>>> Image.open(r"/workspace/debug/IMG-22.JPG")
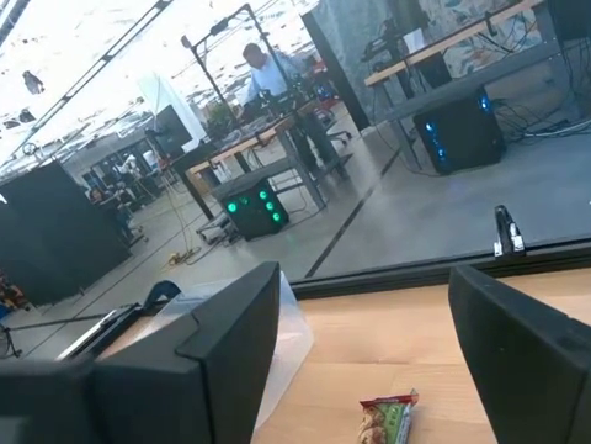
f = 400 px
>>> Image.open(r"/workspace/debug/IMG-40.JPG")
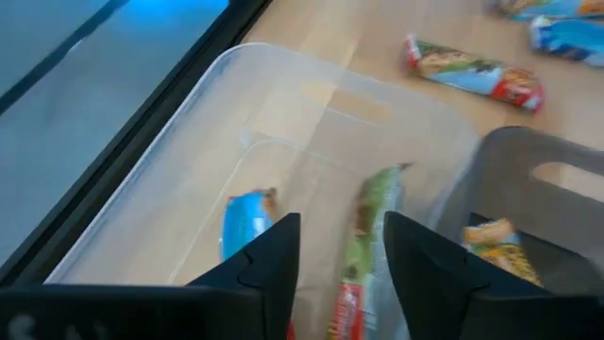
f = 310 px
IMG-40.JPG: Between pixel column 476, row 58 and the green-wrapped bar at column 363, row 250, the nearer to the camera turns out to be the green-wrapped bar at column 363, row 250.
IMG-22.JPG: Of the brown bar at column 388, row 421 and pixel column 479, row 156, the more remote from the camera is pixel column 479, row 156.
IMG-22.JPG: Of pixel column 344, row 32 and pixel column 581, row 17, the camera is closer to pixel column 581, row 17.
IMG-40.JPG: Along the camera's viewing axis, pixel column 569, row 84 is 0.9 feet out.
